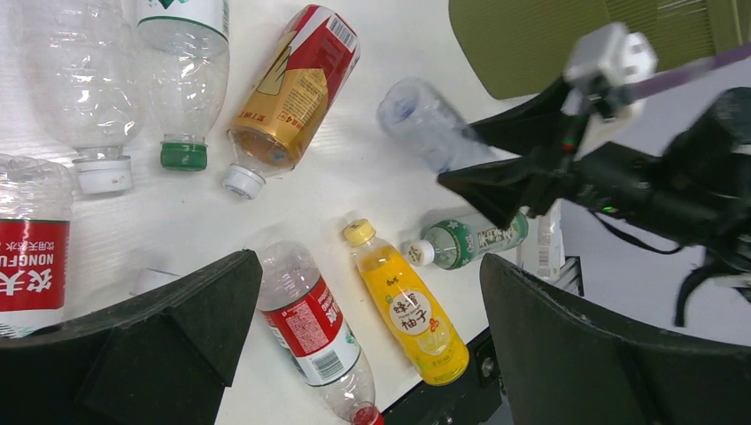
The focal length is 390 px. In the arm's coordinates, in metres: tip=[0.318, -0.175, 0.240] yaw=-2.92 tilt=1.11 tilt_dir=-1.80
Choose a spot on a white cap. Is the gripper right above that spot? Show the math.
White cap: pixel (243, 181)
Where the gripper would land: (196, 244)
Error right in the image ≈ 0.023 m
Error up in the image ≈ 0.051 m
Image right, in the arm's axes = (cos(yaw), sin(yaw)) = (cos(-2.92), sin(-2.92)) = (-0.976, -0.220)
Image up, in the arm's axes = (-sin(yaw), cos(yaw)) = (0.220, -0.976)
Move = error right × image right + error up × image up = 0.023 × (-0.976, -0.220) + 0.051 × (0.220, -0.976) = (-0.011, -0.055) m
New position = tip + move = (0.318, -0.175) + (-0.011, -0.055) = (0.307, -0.230) m
Distance to move = √((-0.011)² + (-0.055)²) = 0.056 m
Lined up (within 0.02 m)? 0.056 ≥ 0.02, so no
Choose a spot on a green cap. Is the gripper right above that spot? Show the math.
Green cap: pixel (183, 157)
Where the gripper would land: (196, 244)
Error right in the image ≈ -0.022 m
Error up in the image ≈ 0.066 m
Image right, in the arm's axes = (cos(yaw), sin(yaw)) = (cos(-2.92), sin(-2.92)) = (-0.976, -0.220)
Image up, in the arm's axes = (-sin(yaw), cos(yaw)) = (0.220, -0.976)
Move = error right × image right + error up × image up = -0.022 × (-0.976, -0.220) + 0.066 × (0.220, -0.976) = (0.036, -0.060) m
New position = tip + move = (0.318, -0.175) + (0.036, -0.060) = (0.354, -0.235) m
Distance to move = √(0.036² + (-0.060)²) = 0.070 m
Lined up (within 0.02 m)? 0.070 ≥ 0.02, so no
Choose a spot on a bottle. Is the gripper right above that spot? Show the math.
Bottle: pixel (413, 314)
Where the gripper would land: (196, 244)
Error right in the image ≈ 0.210 m
Error up in the image ≈ -0.078 m
Image right, in the arm's axes = (cos(yaw), sin(yaw)) = (cos(-2.92), sin(-2.92)) = (-0.976, -0.220)
Image up, in the arm's axes = (-sin(yaw), cos(yaw)) = (0.220, -0.976)
Move = error right × image right + error up × image up = 0.210 × (-0.976, -0.220) + (-0.078) × (0.220, -0.976) = (-0.222, 0.030) m
New position = tip + move = (0.318, -0.175) + (-0.222, 0.030) = (0.096, -0.145) m
Distance to move = √((-0.222)² + 0.030²) = 0.224 m
Lined up (within 0.02 m)? 0.224 ≥ 0.02, so no
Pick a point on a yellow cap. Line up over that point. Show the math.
Yellow cap: pixel (358, 232)
Where the gripper would land: (196, 244)
Error right in the image ≈ 0.152 m
Error up in the image ≈ 0.012 m
Image right, in the arm's axes = (cos(yaw), sin(yaw)) = (cos(-2.92), sin(-2.92)) = (-0.976, -0.220)
Image up, in the arm's axes = (-sin(yaw), cos(yaw)) = (0.220, -0.976)
Move = error right × image right + error up × image up = 0.152 × (-0.976, -0.220) + 0.012 × (0.220, -0.976) = (-0.146, -0.045) m
New position = tip + move = (0.318, -0.175) + (-0.146, -0.045) = (0.172, -0.220) m
Distance to move = √((-0.146)² + (-0.045)²) = 0.153 m
Lined up to begin with (within 0.02 m)? 0.153 ≥ 0.02, so no
